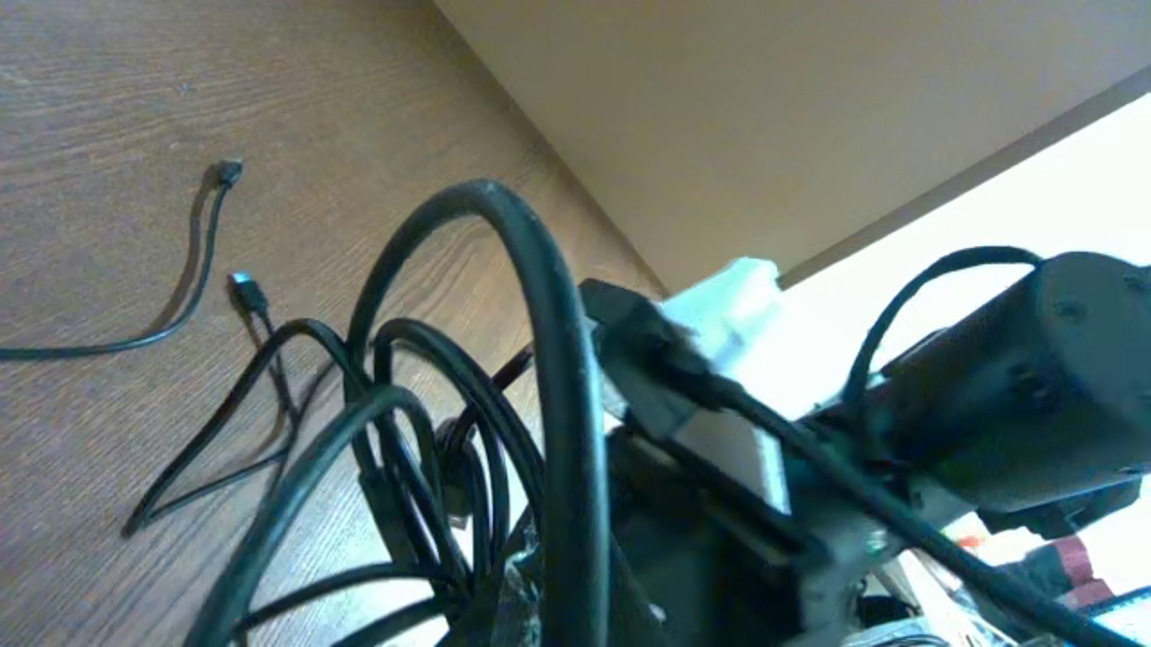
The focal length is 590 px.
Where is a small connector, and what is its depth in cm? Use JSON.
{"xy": [249, 299], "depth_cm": 29.5}
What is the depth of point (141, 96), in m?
0.313
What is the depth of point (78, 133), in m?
0.271
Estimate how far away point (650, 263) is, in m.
0.966
